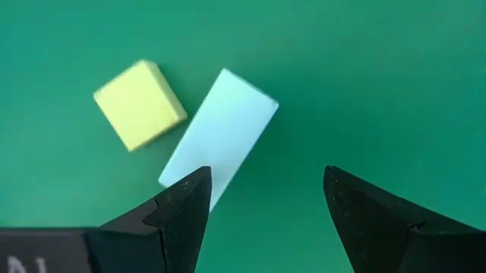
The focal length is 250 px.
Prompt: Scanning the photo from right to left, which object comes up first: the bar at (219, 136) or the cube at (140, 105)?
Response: the bar

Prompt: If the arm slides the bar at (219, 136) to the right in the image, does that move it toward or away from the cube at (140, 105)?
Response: away from

